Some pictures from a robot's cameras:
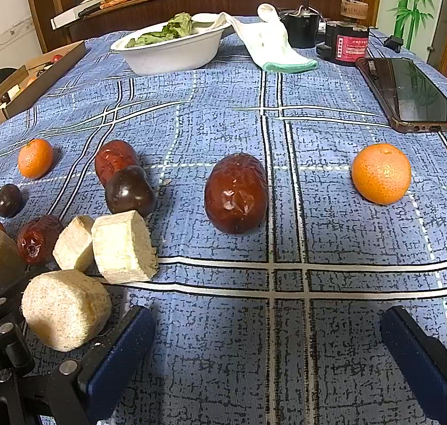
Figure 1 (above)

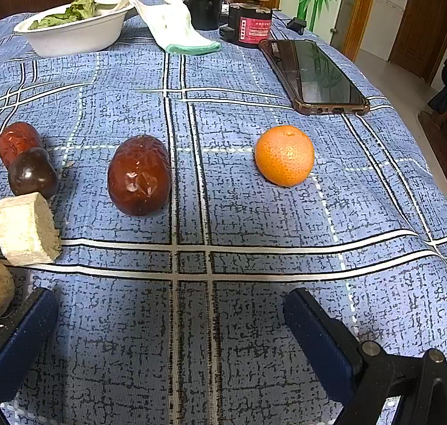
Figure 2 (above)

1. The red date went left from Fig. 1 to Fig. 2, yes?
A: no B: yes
B
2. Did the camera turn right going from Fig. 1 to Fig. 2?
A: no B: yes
B
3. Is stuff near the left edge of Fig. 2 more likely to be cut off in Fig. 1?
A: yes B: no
B
